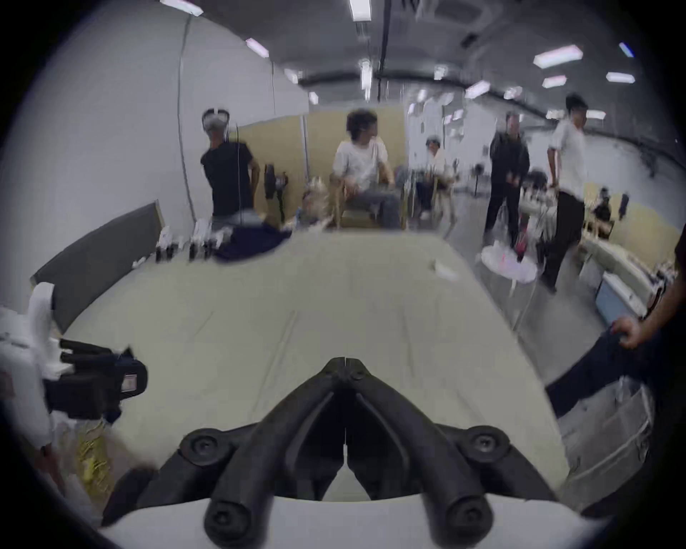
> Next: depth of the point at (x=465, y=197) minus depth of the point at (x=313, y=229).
approximately 3.72 metres
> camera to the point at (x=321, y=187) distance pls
approximately 1.84 metres
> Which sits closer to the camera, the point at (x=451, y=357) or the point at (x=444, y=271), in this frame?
the point at (x=451, y=357)
